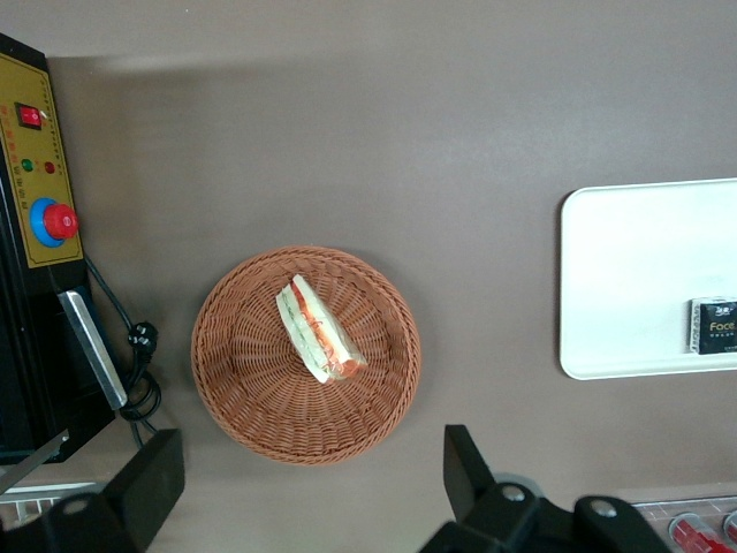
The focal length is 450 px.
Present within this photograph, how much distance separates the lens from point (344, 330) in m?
0.554

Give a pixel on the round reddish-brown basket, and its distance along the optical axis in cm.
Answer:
[248,386], 62.1 cm

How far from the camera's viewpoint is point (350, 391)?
62.1 cm

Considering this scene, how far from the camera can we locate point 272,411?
0.626 m

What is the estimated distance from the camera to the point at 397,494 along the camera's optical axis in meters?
0.662

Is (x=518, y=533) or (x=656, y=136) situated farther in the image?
(x=656, y=136)

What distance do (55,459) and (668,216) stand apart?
2.689 ft

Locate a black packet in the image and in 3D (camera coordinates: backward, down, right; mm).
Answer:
(714, 326), at (-600, 60, 464)

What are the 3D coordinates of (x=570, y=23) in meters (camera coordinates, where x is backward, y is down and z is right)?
(-0.547, -0.319, 0.245)

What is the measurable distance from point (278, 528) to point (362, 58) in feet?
2.210

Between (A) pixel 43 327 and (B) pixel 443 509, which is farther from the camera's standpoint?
(B) pixel 443 509

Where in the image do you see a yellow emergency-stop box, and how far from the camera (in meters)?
[40,173], 0.510 meters

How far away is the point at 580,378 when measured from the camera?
2.058ft

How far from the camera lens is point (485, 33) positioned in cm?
54.9

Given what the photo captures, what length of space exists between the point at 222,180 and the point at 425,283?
11.80 inches

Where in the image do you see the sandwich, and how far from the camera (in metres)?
[317,330], 0.524 metres

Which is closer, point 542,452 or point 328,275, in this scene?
point 328,275

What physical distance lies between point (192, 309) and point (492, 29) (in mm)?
530

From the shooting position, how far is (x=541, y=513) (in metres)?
0.102

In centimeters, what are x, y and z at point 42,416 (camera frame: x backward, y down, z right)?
(-48.2, 14.5, -35.8)

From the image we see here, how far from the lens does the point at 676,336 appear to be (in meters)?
0.619

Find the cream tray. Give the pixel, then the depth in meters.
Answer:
[622, 278], 0.603 meters
